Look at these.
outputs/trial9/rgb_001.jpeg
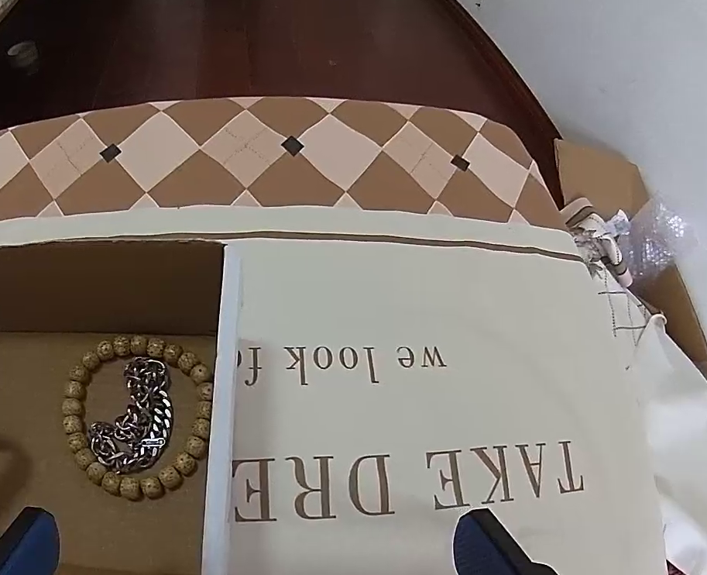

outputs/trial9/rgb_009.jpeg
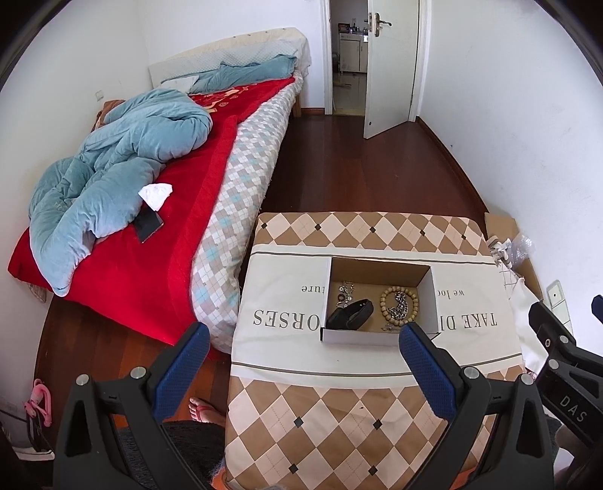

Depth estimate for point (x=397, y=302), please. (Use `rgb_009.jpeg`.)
about 390 mm
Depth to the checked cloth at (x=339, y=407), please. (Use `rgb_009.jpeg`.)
about 295 mm
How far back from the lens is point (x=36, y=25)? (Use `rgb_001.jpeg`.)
about 1198 mm
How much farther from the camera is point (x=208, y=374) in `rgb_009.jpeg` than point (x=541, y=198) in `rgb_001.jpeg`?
394 mm
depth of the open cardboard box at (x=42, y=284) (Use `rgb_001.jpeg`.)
about 174 mm
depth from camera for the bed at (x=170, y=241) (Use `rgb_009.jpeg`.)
about 436 mm
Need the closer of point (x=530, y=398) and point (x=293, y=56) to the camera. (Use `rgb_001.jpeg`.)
point (x=530, y=398)
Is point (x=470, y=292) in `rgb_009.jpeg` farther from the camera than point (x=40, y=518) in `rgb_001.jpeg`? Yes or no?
yes
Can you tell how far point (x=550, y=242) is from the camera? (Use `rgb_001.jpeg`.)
about 317 mm
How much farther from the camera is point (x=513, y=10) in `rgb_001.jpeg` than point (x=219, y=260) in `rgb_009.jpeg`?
741 mm
